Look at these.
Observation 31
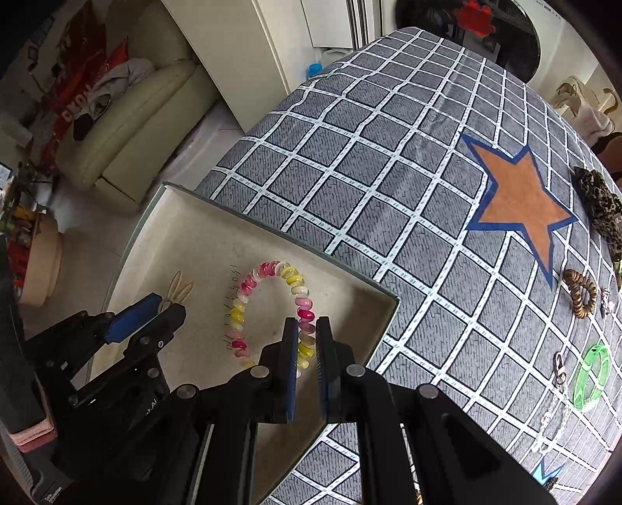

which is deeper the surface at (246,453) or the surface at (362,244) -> the surface at (362,244)
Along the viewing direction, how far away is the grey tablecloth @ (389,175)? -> ~18.1 centimeters
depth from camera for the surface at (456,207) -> ~16.1 centimeters
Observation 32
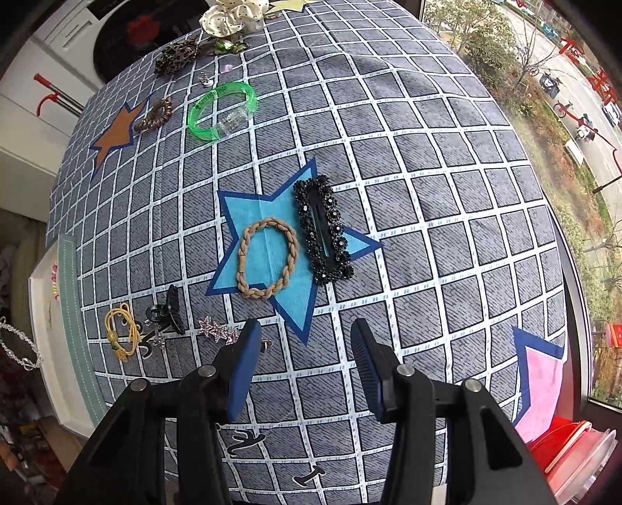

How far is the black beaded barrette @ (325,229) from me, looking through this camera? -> ~17.1 centimeters
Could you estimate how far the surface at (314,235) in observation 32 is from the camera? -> ~16.9 centimeters
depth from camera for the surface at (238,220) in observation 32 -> ~18.8 centimeters
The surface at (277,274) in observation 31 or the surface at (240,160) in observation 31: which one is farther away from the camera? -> the surface at (240,160) in observation 31
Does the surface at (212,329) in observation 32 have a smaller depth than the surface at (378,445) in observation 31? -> nope
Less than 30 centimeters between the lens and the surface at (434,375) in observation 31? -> yep
